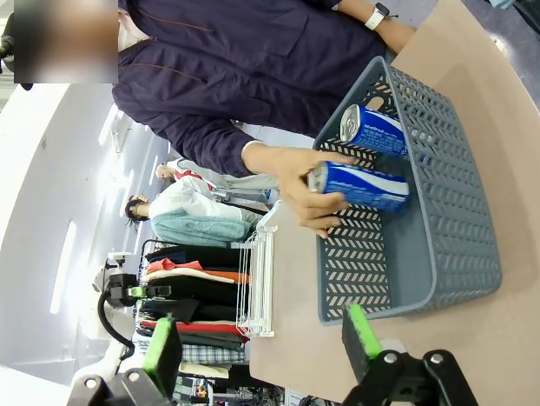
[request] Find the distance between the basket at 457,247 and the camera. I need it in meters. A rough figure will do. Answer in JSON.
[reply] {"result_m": 0.30}
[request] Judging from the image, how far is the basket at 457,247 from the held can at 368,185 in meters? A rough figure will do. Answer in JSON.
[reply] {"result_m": 0.19}
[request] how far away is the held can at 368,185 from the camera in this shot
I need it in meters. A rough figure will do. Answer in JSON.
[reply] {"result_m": 0.46}
